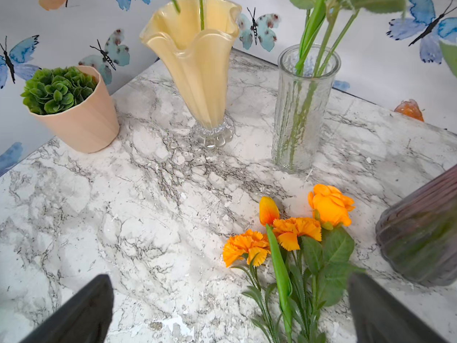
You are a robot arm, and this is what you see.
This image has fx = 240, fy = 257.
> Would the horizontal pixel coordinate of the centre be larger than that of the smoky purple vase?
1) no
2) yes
1
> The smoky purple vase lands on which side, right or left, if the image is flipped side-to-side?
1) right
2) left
2
